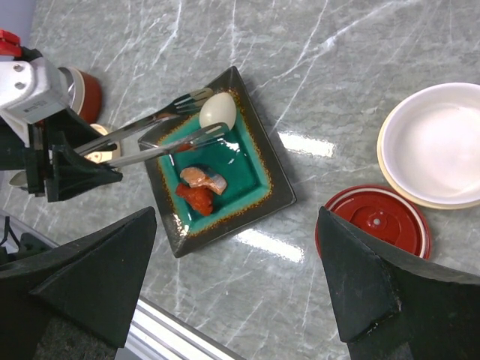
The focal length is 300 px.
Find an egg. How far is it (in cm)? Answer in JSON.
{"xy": [217, 110], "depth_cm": 38.6}
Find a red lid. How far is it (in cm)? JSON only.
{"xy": [375, 221], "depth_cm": 32.9}
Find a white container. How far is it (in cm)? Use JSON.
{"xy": [439, 142], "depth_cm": 29.6}
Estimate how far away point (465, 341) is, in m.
0.053
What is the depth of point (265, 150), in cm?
37.7
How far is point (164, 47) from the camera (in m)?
0.500
